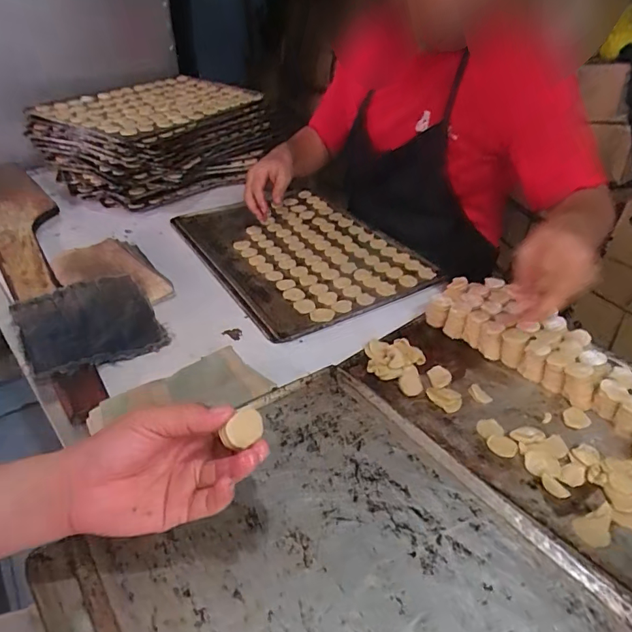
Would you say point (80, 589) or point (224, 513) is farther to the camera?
point (224, 513)

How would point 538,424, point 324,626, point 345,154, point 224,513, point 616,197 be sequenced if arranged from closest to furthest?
point 324,626
point 224,513
point 538,424
point 345,154
point 616,197

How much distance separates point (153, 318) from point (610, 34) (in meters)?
2.112

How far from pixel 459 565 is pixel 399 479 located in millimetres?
90

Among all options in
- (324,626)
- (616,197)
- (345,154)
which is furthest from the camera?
(616,197)

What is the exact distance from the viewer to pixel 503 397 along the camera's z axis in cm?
59.1

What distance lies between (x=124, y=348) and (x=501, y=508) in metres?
0.484

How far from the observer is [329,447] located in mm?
486

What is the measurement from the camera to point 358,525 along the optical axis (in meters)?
0.417

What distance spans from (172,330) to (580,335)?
1.851 ft

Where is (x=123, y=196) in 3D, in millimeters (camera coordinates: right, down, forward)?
(-406, -253, 982)

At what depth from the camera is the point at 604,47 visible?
1.851m

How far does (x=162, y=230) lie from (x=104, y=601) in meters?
0.704

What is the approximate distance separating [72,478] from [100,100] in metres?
1.027

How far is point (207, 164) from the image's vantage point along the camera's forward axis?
1051mm

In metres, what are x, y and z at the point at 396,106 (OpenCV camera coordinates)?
(0.152, -0.394, 0.876)

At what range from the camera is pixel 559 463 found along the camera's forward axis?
1.642ft

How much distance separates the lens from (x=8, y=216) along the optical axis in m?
0.925

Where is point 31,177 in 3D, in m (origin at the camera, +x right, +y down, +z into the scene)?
(-0.680, -0.332, 1.112)

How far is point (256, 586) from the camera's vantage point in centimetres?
37.0

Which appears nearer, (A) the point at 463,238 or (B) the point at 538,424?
(B) the point at 538,424

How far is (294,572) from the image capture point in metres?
0.378

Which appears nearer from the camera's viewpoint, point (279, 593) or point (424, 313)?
point (279, 593)
